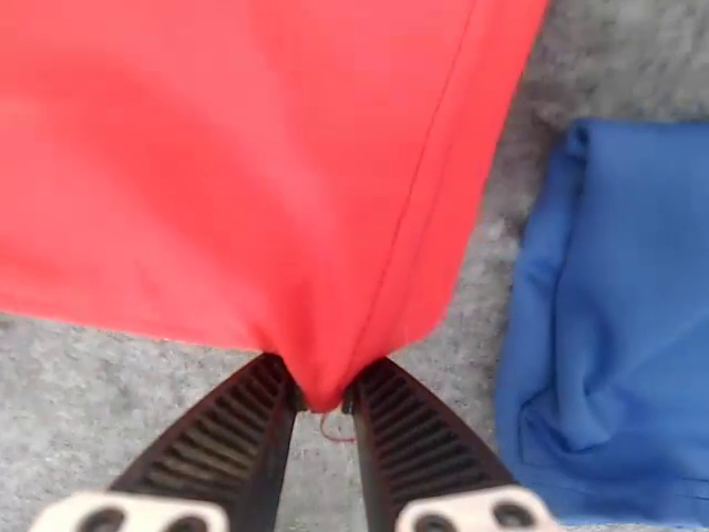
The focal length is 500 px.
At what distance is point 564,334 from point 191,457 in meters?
0.136

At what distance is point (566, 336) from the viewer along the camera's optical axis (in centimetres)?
17.7

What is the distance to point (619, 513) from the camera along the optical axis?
0.632 feet

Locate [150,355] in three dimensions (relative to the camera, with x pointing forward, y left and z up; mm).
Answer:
(205, 88, -36)

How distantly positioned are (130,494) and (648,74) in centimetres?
17.2

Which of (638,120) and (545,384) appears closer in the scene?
(638,120)

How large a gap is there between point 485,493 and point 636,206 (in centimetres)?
10.5

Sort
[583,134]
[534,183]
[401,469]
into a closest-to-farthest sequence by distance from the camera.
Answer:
[401,469]
[583,134]
[534,183]

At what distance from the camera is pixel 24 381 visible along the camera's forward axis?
0.213 m

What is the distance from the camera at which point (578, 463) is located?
196 millimetres

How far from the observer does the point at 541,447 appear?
0.640 ft

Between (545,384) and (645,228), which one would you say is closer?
(645,228)

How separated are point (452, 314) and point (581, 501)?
0.288ft

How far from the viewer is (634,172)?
142 mm

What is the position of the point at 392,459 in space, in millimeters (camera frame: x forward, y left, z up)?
(91, -5, -35)

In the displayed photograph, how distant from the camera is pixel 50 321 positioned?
0.199 metres

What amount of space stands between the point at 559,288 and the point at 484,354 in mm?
43

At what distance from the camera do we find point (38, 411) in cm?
22.1

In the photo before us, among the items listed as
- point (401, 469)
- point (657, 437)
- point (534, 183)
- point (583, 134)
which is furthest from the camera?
point (657, 437)

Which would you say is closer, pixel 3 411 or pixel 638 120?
pixel 638 120

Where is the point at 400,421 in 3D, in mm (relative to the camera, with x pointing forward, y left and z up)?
(101, -7, -31)

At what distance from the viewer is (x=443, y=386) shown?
0.686 ft

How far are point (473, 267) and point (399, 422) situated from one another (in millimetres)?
95
